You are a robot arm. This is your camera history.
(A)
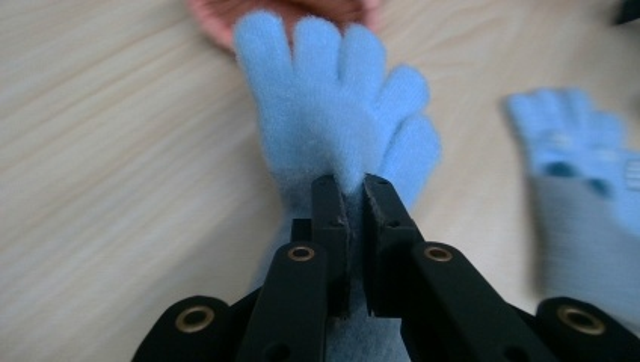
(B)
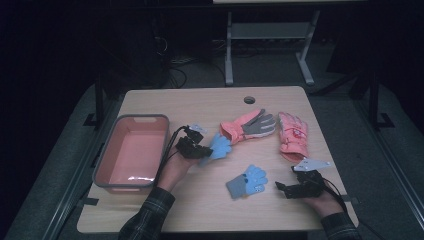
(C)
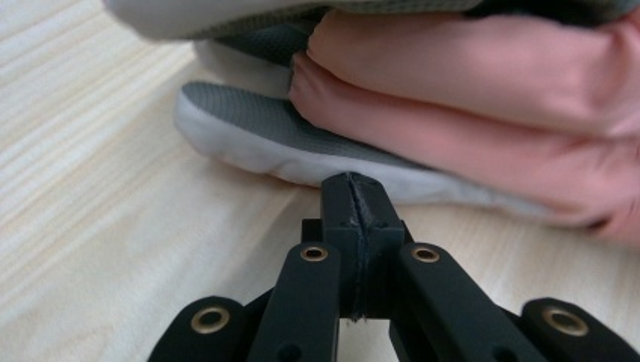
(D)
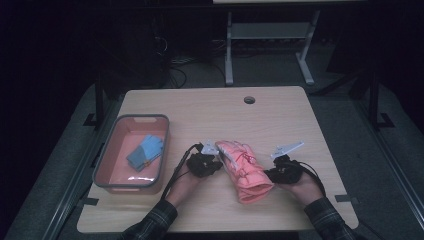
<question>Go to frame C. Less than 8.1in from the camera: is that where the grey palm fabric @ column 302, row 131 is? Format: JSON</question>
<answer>{"result": true}</answer>
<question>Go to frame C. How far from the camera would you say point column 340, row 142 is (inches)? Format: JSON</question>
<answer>{"result_in": 3.8}</answer>
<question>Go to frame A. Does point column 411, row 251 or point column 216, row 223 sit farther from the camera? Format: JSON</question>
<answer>{"result": "point column 216, row 223"}</answer>
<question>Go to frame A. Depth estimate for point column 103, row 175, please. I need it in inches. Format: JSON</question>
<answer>{"result_in": 5.5}</answer>
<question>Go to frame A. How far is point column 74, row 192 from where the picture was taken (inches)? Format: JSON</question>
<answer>{"result_in": 5.4}</answer>
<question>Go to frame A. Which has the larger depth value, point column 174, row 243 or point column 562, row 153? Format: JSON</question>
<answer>{"result": "point column 562, row 153"}</answer>
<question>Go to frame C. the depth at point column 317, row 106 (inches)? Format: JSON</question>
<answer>{"result_in": 3.8}</answer>
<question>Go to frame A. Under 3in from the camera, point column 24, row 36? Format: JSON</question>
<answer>{"result": false}</answer>
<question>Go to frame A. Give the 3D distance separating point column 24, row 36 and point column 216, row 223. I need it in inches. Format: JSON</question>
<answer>{"result_in": 5.3}</answer>
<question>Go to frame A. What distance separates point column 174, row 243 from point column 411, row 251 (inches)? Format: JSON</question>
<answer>{"result_in": 4.0}</answer>
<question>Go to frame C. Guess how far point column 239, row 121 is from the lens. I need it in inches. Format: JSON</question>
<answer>{"result_in": 4.0}</answer>
